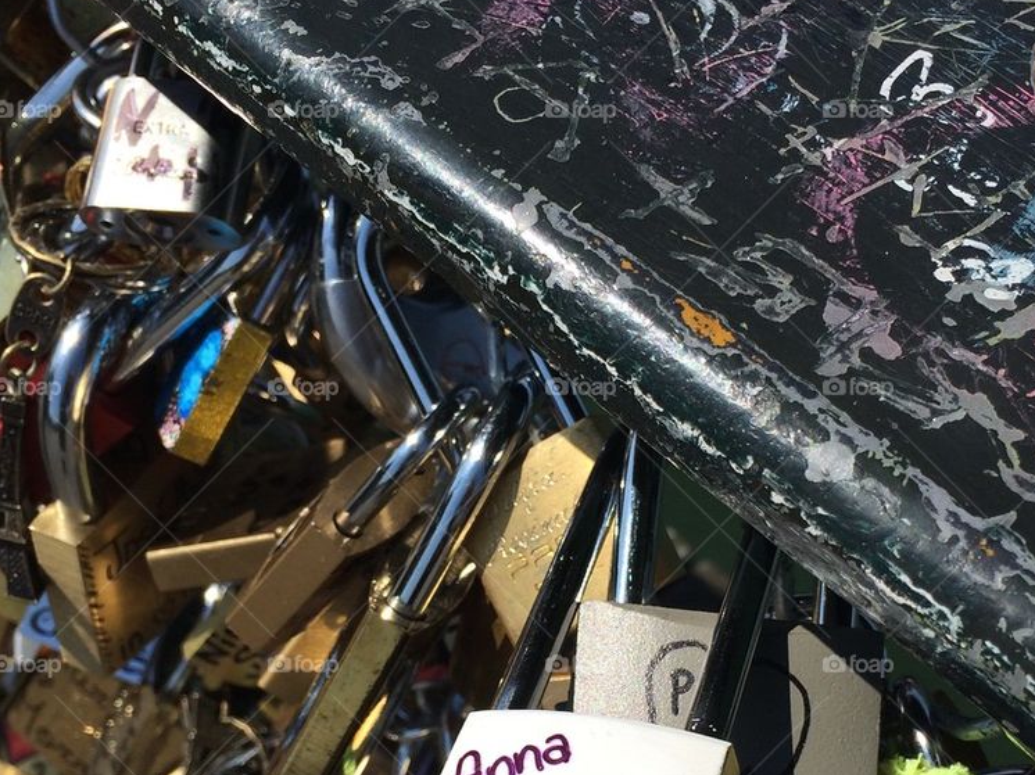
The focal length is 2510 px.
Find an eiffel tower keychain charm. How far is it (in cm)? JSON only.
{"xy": [7, 490], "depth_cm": 49.9}
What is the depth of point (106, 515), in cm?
49.5
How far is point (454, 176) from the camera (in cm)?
35.2
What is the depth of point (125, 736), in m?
0.567
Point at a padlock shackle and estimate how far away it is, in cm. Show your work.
Location: (562, 581)
Edge pixels: (512, 709), (622, 433)
Span in pixels = √((622 − 512)² + (709 − 433)²) = 297 px
Actual span ≈ 4.6 cm
Depth = focal length × actual span / span in pixels = 2510 × 4.6 / 297 = 38.9 cm
